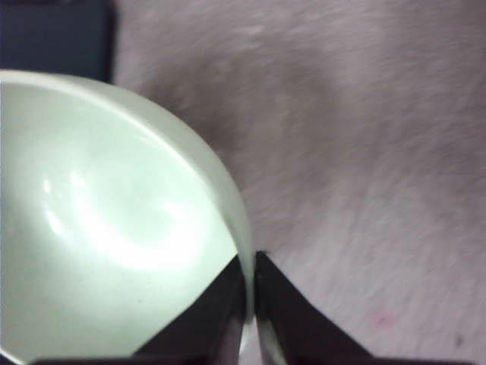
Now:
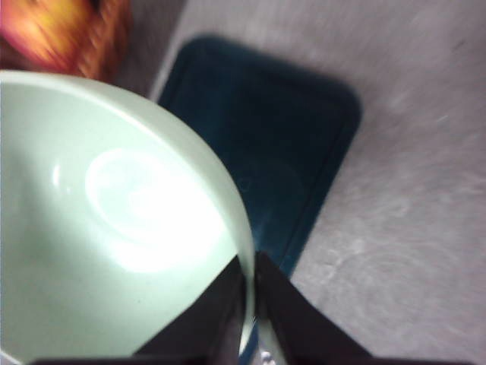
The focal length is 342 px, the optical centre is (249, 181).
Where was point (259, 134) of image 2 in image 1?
hidden
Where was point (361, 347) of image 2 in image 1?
on the gripper
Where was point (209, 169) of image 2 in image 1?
moved
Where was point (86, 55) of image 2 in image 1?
out of view
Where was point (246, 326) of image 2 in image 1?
moved
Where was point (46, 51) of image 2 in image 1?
out of view
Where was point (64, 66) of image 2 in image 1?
out of view
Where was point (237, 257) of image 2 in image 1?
on the gripper
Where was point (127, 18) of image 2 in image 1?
out of view
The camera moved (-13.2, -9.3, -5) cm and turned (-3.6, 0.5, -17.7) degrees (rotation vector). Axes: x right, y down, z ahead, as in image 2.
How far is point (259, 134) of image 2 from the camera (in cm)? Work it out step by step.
Same point in image 1: hidden, so can't triangulate
Depth by eye: about 27.8 cm
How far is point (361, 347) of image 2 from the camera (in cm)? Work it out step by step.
Same point in image 1: it moves with the camera, so can't triangulate
Depth by eye: about 7.0 cm
